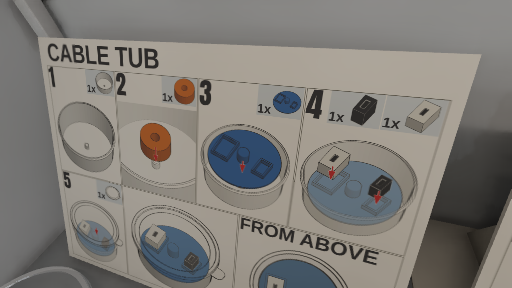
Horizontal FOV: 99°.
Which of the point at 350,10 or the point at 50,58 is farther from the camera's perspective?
the point at 50,58

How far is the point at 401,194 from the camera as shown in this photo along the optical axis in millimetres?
178

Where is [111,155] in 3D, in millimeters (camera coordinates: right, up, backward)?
(-171, -14, -261)

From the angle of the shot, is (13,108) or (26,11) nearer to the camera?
(26,11)

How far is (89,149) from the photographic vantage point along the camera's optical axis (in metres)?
0.27

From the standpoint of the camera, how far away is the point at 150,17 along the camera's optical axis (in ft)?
0.84

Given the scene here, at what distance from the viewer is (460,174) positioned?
0.905 ft

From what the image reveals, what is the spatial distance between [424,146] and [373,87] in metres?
0.06

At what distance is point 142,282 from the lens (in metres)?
0.29

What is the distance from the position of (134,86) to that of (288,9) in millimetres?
173

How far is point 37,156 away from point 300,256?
394 millimetres

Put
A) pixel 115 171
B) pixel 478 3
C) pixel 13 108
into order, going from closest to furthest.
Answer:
1. pixel 478 3
2. pixel 115 171
3. pixel 13 108

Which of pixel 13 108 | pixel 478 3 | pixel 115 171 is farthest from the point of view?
pixel 13 108

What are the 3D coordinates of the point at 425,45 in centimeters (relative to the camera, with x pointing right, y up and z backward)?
(15.1, 8.8, -19.7)

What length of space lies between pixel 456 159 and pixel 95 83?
426mm

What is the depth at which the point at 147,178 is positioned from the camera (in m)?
0.25

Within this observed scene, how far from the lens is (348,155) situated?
0.602 feet

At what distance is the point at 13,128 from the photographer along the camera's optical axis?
0.973 ft

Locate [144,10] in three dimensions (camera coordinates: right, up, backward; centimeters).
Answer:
(-12.8, 15.3, -25.4)

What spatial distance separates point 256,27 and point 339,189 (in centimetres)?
18.0

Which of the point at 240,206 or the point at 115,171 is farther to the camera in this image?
the point at 115,171

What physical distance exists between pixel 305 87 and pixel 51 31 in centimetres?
34.5

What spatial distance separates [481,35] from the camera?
18.2cm
